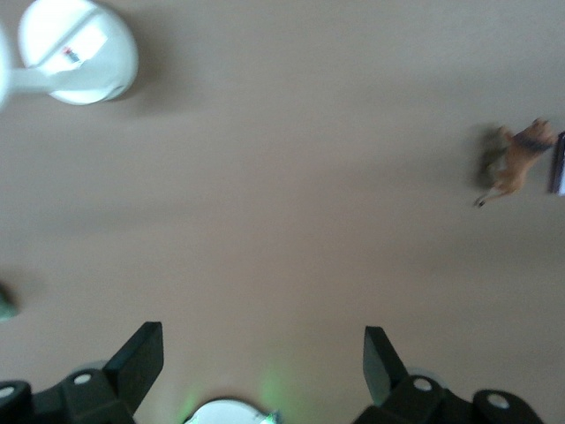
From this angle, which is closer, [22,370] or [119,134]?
[119,134]

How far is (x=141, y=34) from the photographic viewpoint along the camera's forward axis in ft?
1.392

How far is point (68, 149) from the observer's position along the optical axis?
19.10 inches

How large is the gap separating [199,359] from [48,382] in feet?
1.038

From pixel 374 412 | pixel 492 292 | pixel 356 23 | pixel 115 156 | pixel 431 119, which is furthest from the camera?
pixel 492 292

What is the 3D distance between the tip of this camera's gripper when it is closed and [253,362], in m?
0.508

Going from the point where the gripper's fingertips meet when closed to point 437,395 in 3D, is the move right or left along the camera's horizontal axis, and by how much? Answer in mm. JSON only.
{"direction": "right", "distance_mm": 55}

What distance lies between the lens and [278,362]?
2.044 ft

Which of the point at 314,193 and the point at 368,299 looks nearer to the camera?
the point at 314,193

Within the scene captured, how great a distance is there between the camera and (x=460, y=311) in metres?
0.562

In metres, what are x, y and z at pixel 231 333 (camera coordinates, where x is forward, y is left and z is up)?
(0.601, 0.094, -0.207)

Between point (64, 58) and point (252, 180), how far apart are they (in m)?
0.274

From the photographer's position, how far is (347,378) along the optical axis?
631 mm

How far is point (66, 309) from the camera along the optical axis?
59.8 cm

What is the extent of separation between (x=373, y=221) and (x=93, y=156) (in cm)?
41.8

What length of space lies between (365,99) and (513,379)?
56.8 cm

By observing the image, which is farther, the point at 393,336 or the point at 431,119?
the point at 393,336

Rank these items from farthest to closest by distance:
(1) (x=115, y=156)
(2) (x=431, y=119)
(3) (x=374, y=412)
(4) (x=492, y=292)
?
(4) (x=492, y=292)
(1) (x=115, y=156)
(2) (x=431, y=119)
(3) (x=374, y=412)

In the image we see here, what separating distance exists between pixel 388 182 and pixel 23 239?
0.578m

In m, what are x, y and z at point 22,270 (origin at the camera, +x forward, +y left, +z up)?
(0.570, 0.442, -0.092)

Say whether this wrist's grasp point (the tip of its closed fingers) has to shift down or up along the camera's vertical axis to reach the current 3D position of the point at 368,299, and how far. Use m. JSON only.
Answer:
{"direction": "down", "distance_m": 0.074}

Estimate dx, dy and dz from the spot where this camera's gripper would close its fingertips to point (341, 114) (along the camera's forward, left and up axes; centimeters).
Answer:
(28.8, -8.4, 19.6)

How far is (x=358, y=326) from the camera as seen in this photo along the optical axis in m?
0.582

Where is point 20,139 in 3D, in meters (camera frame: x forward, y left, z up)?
(0.481, 0.375, 0.109)

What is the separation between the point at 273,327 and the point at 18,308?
17.81 inches

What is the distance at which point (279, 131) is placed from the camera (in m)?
0.463

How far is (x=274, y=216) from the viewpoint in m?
0.512
